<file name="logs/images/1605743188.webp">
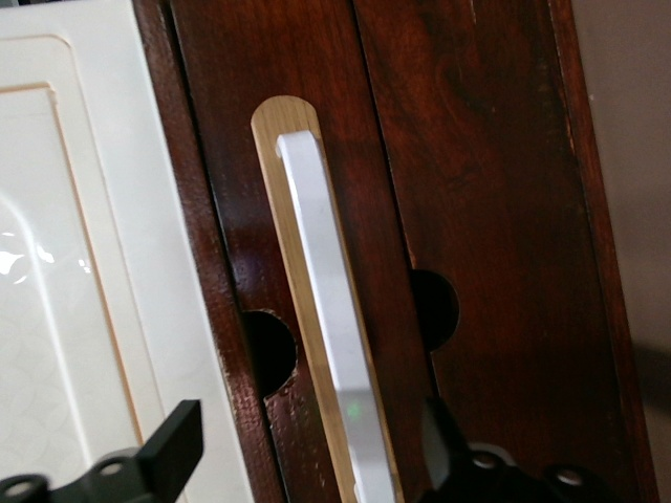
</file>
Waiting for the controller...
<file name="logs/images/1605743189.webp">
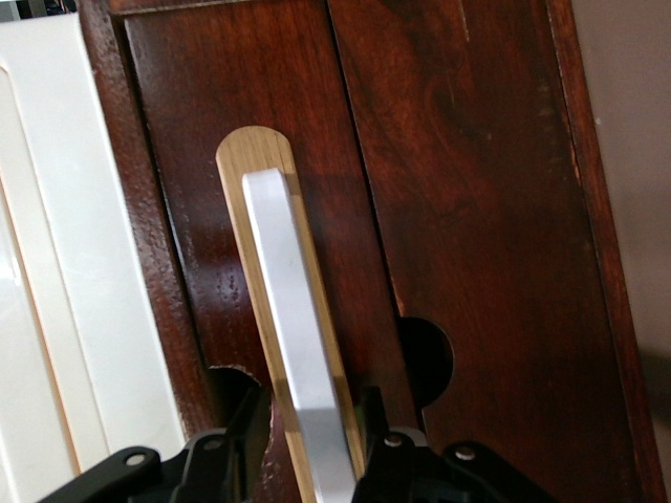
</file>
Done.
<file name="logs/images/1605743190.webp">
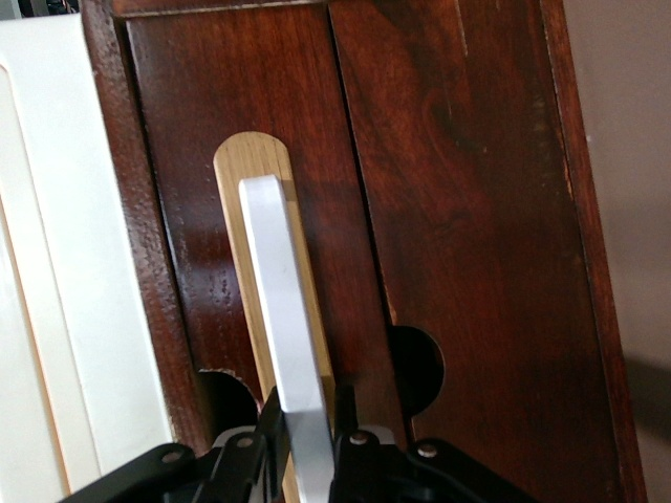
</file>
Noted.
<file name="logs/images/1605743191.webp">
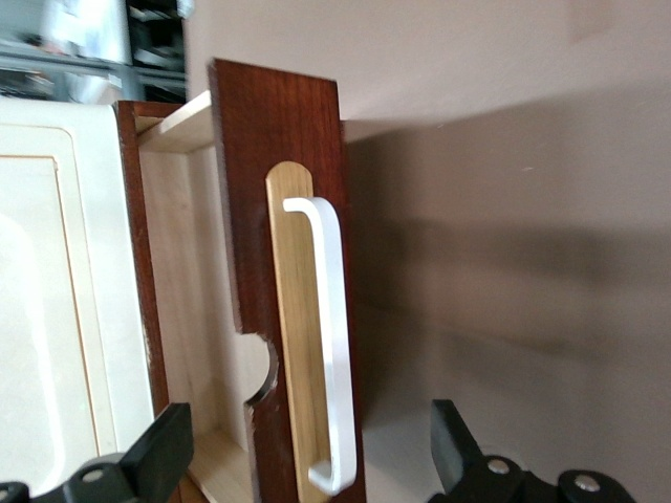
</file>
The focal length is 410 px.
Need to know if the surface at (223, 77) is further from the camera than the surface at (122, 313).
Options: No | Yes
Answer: No
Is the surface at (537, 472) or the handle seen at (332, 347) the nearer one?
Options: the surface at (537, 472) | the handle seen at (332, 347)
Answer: the handle seen at (332, 347)
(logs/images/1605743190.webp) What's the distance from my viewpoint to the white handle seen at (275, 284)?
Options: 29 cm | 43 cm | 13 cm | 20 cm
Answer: 13 cm
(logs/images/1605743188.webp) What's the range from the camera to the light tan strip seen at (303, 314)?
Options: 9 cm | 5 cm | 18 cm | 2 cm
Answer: 18 cm
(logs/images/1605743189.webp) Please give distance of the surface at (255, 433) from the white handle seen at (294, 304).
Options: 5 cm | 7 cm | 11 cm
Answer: 5 cm
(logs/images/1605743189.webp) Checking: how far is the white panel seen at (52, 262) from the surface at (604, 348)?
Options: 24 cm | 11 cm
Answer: 24 cm
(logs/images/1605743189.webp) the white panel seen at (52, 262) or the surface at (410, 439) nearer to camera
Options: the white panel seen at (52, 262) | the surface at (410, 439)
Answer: the surface at (410, 439)
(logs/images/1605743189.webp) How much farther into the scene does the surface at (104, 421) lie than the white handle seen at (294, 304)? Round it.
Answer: 2 cm.
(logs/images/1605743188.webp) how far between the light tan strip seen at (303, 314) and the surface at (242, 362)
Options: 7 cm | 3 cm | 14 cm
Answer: 3 cm
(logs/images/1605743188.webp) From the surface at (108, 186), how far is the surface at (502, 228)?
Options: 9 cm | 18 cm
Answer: 18 cm
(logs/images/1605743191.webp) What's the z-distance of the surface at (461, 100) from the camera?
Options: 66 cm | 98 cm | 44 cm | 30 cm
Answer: 30 cm
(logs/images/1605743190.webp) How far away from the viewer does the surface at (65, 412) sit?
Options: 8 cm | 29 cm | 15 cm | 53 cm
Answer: 15 cm
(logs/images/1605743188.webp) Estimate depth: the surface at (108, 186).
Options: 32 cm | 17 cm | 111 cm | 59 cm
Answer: 17 cm
